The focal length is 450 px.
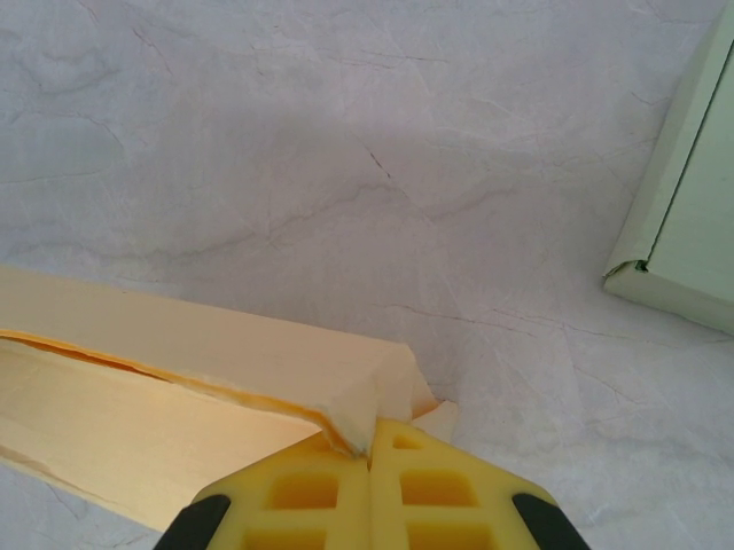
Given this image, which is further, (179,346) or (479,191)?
(479,191)

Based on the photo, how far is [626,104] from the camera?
0.654 feet

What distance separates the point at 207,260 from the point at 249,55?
0.402 ft

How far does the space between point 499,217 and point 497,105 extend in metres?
0.06

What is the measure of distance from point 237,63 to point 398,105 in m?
0.10

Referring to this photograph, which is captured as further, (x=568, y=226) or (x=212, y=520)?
(x=568, y=226)

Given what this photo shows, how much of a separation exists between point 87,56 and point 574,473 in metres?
0.37

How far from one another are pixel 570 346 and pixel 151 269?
8.60 inches

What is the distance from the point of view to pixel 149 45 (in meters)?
0.28

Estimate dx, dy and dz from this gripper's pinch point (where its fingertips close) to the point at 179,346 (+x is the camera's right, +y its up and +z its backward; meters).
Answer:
(-0.040, 0.020, -0.001)

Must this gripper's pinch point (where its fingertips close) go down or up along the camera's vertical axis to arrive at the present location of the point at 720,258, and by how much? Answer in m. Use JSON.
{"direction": "up", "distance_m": 0.041}

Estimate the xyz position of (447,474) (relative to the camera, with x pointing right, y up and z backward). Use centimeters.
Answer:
(1.3, -3.1, -7.0)

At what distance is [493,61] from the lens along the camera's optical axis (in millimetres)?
220

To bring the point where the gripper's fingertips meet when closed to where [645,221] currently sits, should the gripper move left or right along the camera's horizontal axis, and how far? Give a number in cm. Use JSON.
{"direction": "right", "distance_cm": 9.5}

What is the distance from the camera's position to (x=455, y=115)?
22.0 cm

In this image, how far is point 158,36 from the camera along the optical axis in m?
0.28

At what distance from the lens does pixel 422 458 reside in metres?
0.07

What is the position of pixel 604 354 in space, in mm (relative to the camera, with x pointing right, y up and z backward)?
(100, -32, -185)

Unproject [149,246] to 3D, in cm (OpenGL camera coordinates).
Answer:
(-12.1, 1.7, -25.6)

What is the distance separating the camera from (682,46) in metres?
0.20

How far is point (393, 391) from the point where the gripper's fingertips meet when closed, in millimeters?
12

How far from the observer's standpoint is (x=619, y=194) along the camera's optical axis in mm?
194

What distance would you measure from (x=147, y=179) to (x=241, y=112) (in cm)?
6.9

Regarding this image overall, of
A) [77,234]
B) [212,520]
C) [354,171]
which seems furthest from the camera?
[77,234]

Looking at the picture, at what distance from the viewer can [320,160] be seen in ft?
0.77

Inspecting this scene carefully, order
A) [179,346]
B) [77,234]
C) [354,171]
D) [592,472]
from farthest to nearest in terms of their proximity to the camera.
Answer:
1. [77,234]
2. [354,171]
3. [592,472]
4. [179,346]

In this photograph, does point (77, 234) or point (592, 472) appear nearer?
point (592, 472)
